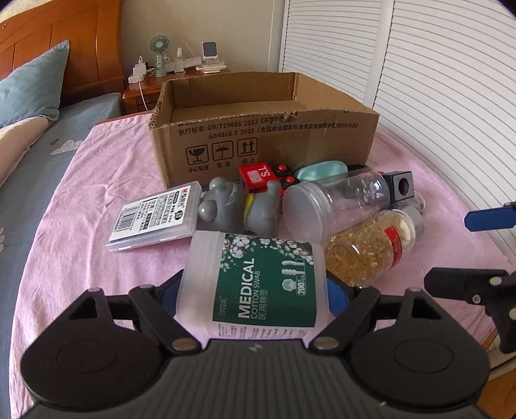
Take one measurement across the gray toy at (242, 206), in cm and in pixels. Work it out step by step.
Physical size ≈ 6.0 cm
Edge pixels: (200, 203), (279, 209)
Apparent size = sqrt((279 - 200)^2 + (209 - 203)^2) = 79 px
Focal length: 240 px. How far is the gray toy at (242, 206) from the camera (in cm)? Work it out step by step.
Distance = focal length * physical size / apparent size = 240 * 6.0 / 79 = 18.2 cm
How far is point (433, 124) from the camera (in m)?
0.43
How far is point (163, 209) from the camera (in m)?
0.18
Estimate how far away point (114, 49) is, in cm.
71.6
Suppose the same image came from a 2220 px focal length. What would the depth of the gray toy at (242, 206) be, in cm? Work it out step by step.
Distance = focal length * physical size / apparent size = 2220 * 6.0 / 79 = 168.6 cm
